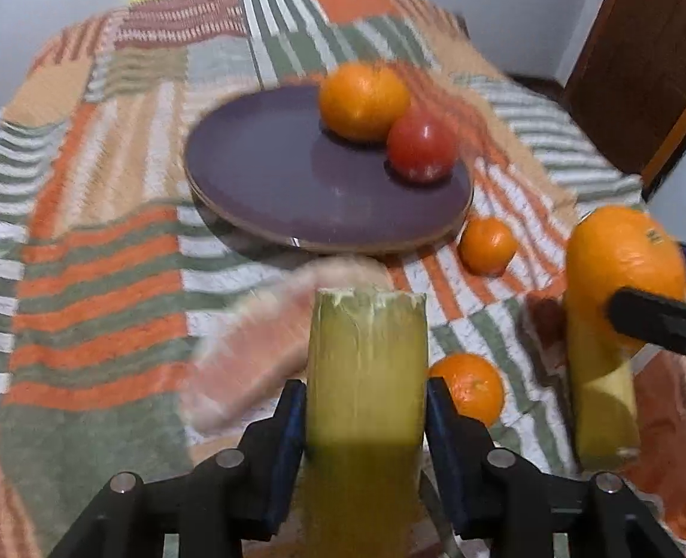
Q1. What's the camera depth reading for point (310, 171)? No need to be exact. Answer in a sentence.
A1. Seen from the camera, point (310, 171) lies at a depth of 23 cm.

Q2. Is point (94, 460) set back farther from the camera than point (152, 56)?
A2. No

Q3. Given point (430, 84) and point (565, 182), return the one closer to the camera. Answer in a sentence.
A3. Comparing how far point (430, 84) and point (565, 182) are from the camera, the nearer is point (565, 182).

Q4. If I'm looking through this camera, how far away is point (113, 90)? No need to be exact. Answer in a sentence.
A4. Looking through the camera, point (113, 90) is about 29 cm away.

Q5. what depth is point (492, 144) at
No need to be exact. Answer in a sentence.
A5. Point (492, 144) sits 29 cm from the camera.

